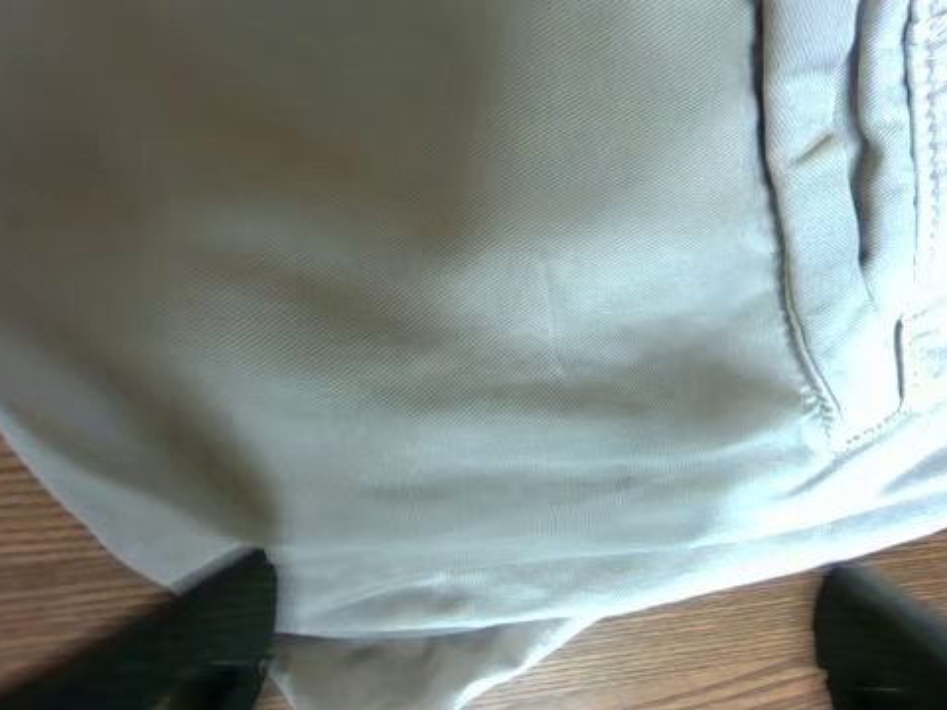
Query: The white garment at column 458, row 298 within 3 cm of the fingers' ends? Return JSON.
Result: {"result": false}
